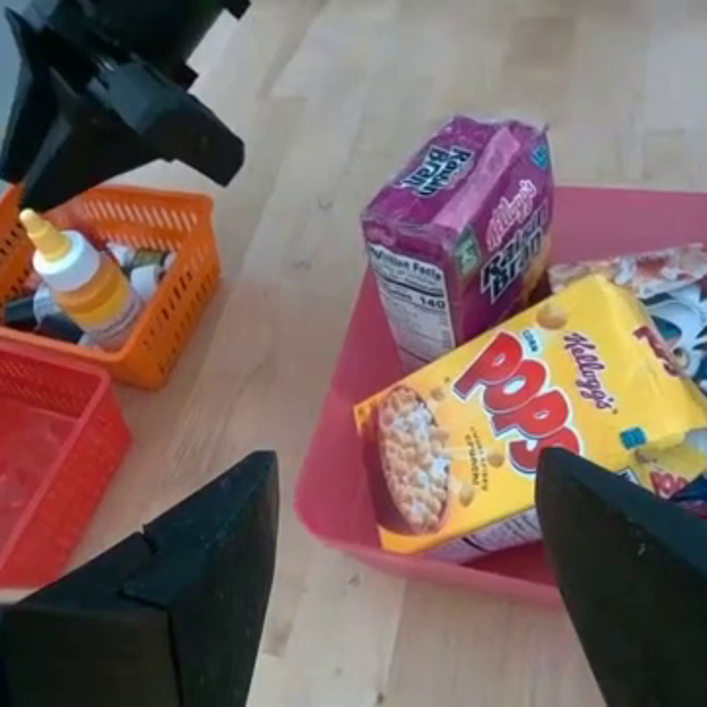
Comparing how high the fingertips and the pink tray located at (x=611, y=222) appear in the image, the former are lower.
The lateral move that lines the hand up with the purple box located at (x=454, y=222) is 3cm right.
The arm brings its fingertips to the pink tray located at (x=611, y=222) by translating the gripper 12cm right, 1cm up and 21cm forward.
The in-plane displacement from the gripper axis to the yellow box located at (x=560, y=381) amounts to 7cm right and 3cm down.
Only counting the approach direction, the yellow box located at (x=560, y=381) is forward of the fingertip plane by 12cm.
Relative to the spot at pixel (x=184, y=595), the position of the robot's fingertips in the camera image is higher.
